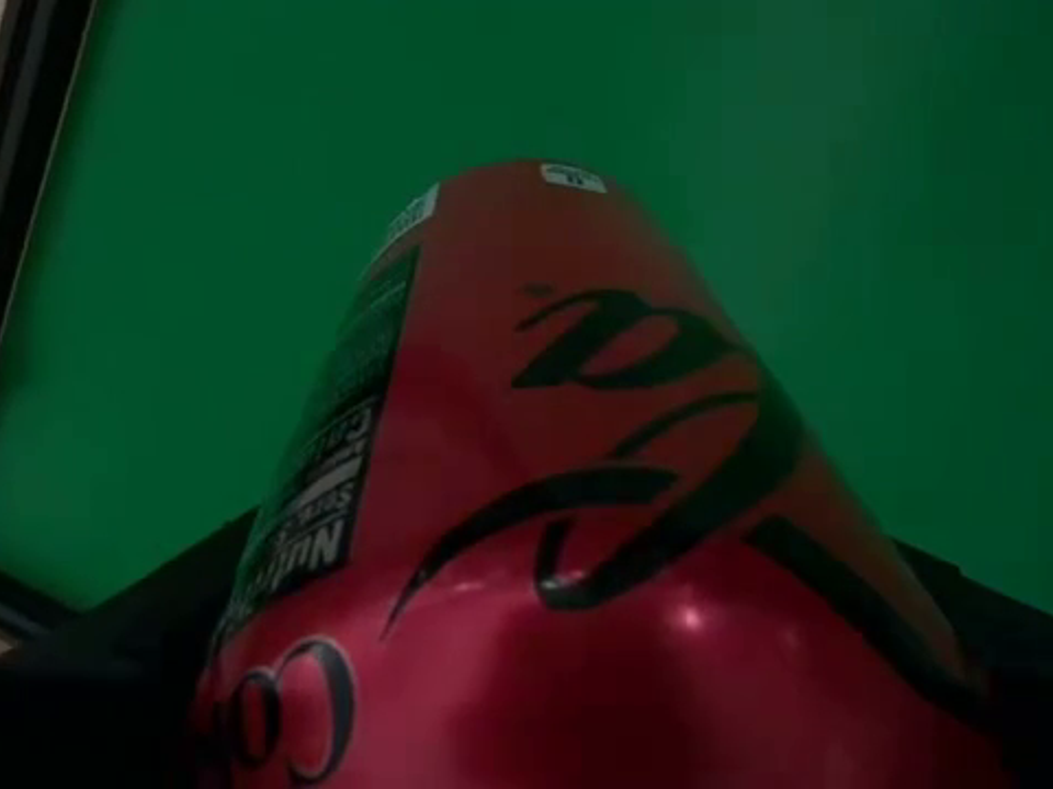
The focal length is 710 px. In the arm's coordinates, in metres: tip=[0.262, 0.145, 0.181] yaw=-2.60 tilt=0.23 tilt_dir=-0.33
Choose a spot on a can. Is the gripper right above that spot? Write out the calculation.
Can: at (573, 483)
Spot straight below the gripper: (511, 524)
Offset right in the picture ~ 0.009 m
Offset up in the picture ~ 0.020 m
Picture right, in the arm's axes = (cos(yaw), sin(yaw)) = (cos(-2.60), sin(-2.60)) = (-0.857, -0.516)
Picture up, in the arm's axes = (-sin(yaw), cos(yaw)) = (0.516, -0.857)
Move = offset right * picture right + offset up * picture up = 0.009 * (-0.857, -0.516) + 0.020 * (0.516, -0.857) = (0.003, -0.022) m
New position = tip + move = (0.262, 0.145) + (0.003, -0.022) = (0.265, 0.123) m
Distance to move = sqrt(0.003**2 + (-0.022)**2) = 0.022 m
Lined up (within 0.02 m)? 0.022 >= 0.02, so no
